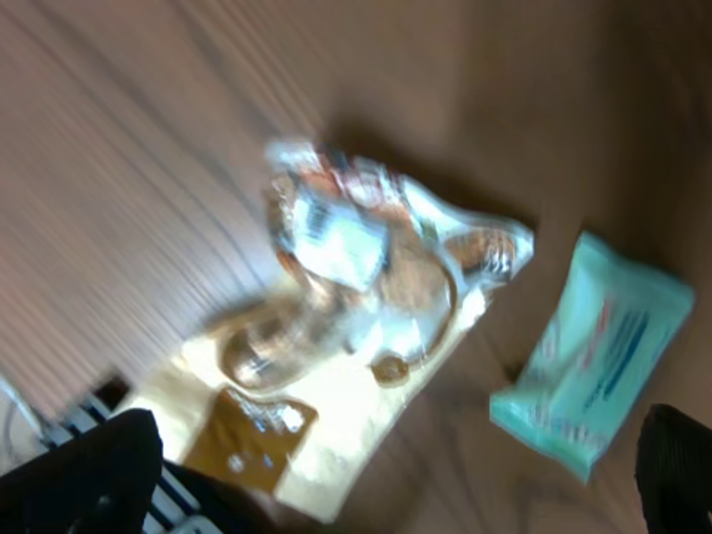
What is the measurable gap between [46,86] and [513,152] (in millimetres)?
279

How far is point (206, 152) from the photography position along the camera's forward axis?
11.47 inches

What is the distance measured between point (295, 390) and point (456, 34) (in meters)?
0.234

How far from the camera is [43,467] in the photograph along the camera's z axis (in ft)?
0.238

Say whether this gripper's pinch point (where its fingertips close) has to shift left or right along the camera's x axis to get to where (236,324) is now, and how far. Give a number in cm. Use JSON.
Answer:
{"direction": "left", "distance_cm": 7.2}

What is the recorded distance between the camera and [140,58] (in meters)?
0.283

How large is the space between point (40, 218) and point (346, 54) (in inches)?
8.54

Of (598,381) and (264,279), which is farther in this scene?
(264,279)

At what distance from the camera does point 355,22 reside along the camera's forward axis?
27.0 cm

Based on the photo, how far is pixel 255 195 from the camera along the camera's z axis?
29.4cm

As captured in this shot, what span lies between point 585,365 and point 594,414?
0.033 metres

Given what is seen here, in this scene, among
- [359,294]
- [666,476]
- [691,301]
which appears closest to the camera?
[666,476]

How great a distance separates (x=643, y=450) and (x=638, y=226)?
244 mm

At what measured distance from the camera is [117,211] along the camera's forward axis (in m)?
0.304

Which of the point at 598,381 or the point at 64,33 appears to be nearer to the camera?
the point at 598,381

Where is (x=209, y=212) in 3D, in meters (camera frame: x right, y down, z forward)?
(-0.089, -0.033, 0.299)

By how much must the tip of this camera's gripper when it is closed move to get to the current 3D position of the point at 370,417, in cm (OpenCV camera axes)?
(0.7, 6.5, 22.1)

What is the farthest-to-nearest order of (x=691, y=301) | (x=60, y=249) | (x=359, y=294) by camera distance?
(x=60, y=249), (x=691, y=301), (x=359, y=294)

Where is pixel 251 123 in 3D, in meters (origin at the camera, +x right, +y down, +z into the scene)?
(-0.061, -0.084, 0.286)

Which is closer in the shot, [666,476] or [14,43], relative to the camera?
[666,476]

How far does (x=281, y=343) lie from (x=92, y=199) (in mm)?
153

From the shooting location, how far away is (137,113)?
29.0cm

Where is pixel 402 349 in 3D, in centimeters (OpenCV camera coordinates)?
(2.9, 5.1, 30.0)

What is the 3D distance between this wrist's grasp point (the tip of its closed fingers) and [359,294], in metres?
0.164

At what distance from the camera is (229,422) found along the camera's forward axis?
305mm

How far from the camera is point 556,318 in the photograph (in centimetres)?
27.6

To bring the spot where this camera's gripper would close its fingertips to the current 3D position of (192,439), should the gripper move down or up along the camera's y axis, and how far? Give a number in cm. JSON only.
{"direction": "down", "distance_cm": 6.9}
